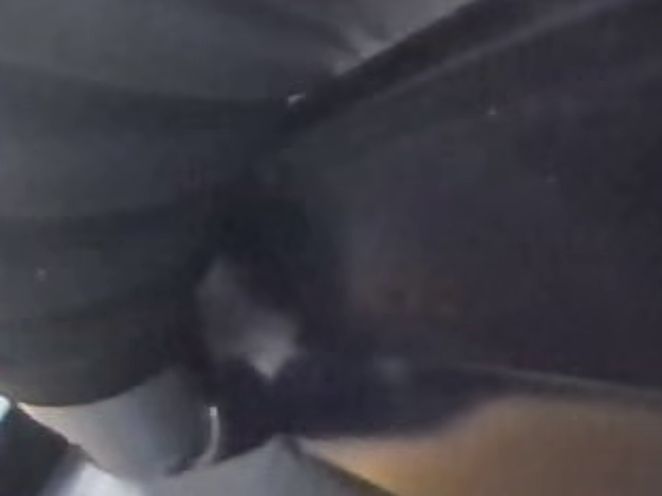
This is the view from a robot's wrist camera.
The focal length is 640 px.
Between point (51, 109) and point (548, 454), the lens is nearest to point (51, 109).
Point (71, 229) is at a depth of 0.056 metres.
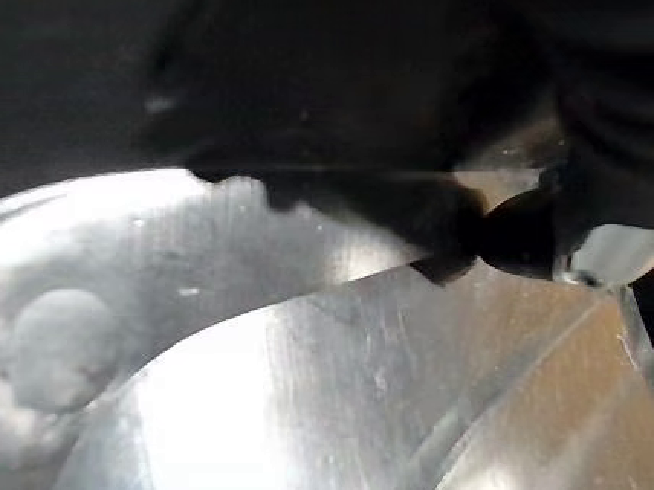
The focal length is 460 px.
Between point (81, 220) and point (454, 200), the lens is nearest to point (81, 220).
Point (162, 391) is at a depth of 0.060 metres.
